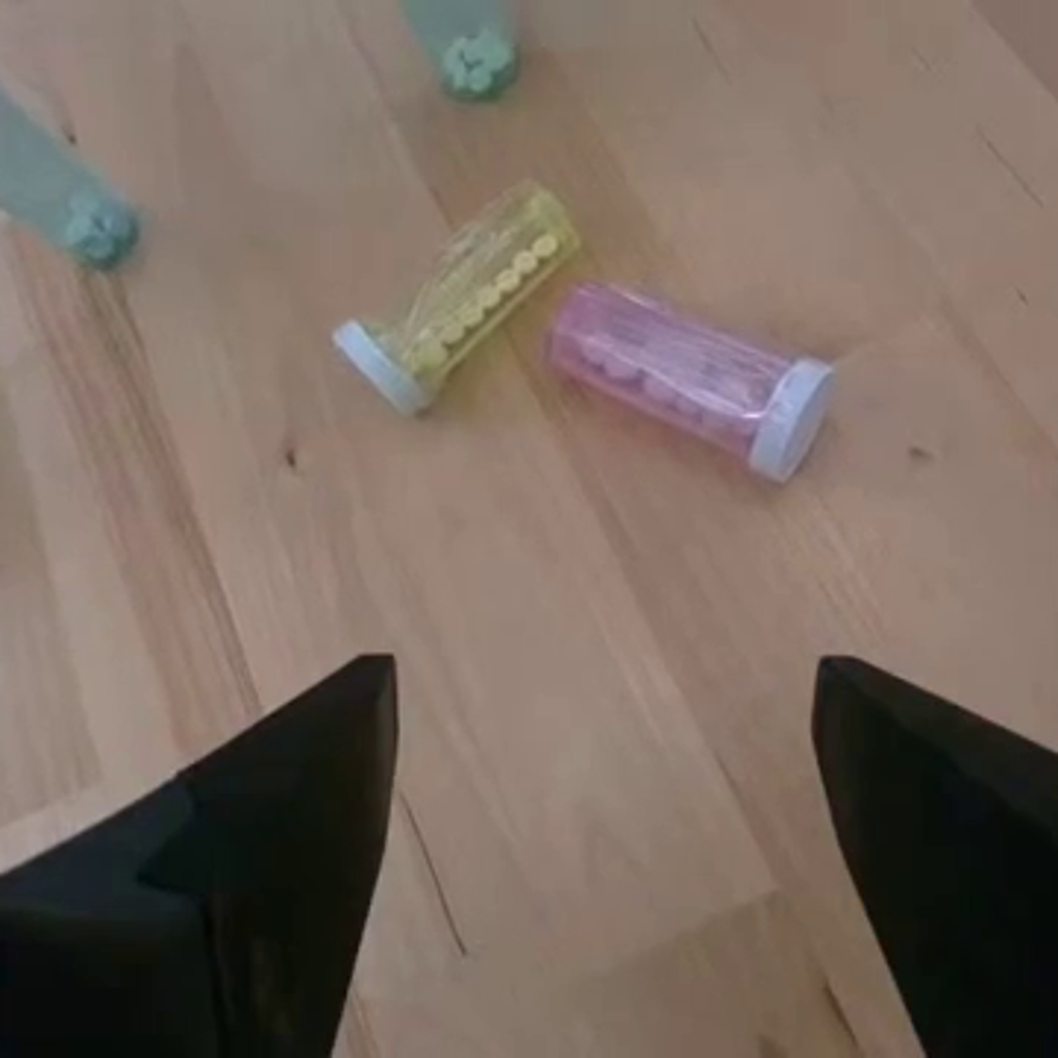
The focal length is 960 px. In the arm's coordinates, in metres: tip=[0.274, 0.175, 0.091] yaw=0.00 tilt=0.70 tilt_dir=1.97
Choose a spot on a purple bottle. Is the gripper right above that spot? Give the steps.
Purple bottle: at (742, 395)
Spot straight below the gripper: (734, 744)
Offset right in the image ≈ 0.008 m
Offset up in the image ≈ 0.071 m
Image right, in the arm's axes = (cos(yaw), sin(yaw)) = (cos(0.00), sin(0.00)) = (1.000, 0.000)
Image up, in the arm's axes = (-sin(yaw), cos(yaw)) = (0.000, 1.000)
Move = offset right × image right + offset up × image up = 0.008 × (1.000, 0.000) + 0.071 × (0.000, 1.000) = (0.008, 0.071) m
New position = tip + move = (0.274, 0.175) + (0.008, 0.071) = (0.282, 0.246) m
Length of the move = √(0.008² + 0.071²) = 0.071 m
Lined up (within 0.02 m)? 0.071 ≥ 0.02, so no
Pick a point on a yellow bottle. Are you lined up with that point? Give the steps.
Yellow bottle: at (518, 239)
Spot straight below the gripper: (734, 744)
Offset right in the image ≈ -0.046 m
Offset up in the image ≈ 0.126 m
Image right, in the arm's axes = (cos(yaw), sin(yaw)) = (cos(0.00), sin(0.00)) = (1.000, 0.000)
Image up, in the arm's axes = (-sin(yaw), cos(yaw)) = (0.000, 1.000)
Move = offset right × image right + offset up × image up = -0.046 × (1.000, 0.000) + 0.126 × (0.000, 1.000) = (-0.046, 0.126) m
New position = tip + move = (0.274, 0.175) + (-0.046, 0.126) = (0.228, 0.301) m
Length of the move = √((-0.046)² + 0.126²) = 0.134 m
Lined up (within 0.02 m)? 0.134 ≥ 0.02, so no
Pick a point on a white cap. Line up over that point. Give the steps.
White cap: at (800, 401)
Spot straight below the gripper: (734, 744)
Offset right in the image ≈ 0.020 m
Offset up in the image ≈ 0.068 m
Image right, in the arm's axes = (cos(yaw), sin(yaw)) = (cos(0.00), sin(0.00)) = (1.000, 0.000)
Image up, in the arm's axes = (-sin(yaw), cos(yaw)) = (0.000, 1.000)
Move = offset right × image right + offset up × image up = 0.020 × (1.000, 0.000) + 0.068 × (0.000, 1.000) = (0.020, 0.068) m
New position = tip + move = (0.274, 0.175) + (0.020, 0.068) = (0.294, 0.243) m
Length of the move = √(0.020² + 0.068²) = 0.071 m
Lined up before the move (within 0.02 m)? 0.071 ≥ 0.02, so no
